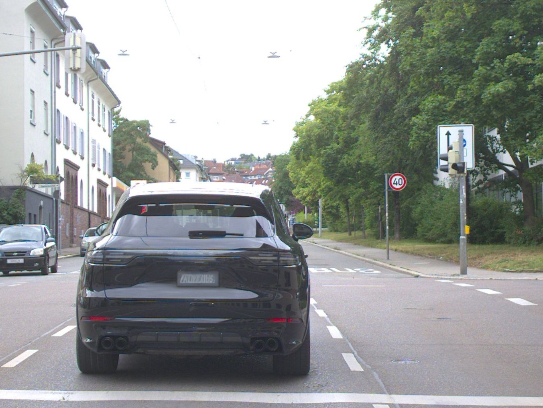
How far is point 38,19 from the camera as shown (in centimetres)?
6549

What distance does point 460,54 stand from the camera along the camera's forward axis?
4039 cm

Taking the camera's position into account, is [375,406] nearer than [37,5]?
Yes

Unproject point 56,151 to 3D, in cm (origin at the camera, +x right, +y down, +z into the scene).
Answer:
(-1103, -269, 7063)

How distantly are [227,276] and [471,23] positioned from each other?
30911mm

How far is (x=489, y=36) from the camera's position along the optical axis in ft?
132

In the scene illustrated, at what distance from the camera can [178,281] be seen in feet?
35.3

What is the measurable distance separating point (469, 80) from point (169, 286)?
99.1 feet

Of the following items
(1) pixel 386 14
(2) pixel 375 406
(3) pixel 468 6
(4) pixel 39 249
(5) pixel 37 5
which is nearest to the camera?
(2) pixel 375 406

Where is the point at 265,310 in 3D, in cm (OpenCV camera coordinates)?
(-5, 83, 1078)

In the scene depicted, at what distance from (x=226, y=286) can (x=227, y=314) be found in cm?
22

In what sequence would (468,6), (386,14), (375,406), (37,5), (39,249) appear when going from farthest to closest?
(37,5) → (386,14) → (468,6) → (39,249) → (375,406)

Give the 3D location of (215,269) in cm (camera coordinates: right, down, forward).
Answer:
(-43, 50, 1056)

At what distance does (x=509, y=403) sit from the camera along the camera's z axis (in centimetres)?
1058

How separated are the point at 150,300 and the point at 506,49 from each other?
2921cm

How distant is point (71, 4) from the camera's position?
7854 cm

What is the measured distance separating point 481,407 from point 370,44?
40.0m

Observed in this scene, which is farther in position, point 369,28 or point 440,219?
point 440,219

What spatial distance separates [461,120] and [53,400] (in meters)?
30.6

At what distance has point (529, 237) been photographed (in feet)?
158

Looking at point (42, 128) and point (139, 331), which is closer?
point (139, 331)

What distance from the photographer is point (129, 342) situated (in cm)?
1094

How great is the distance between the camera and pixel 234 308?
10655 mm
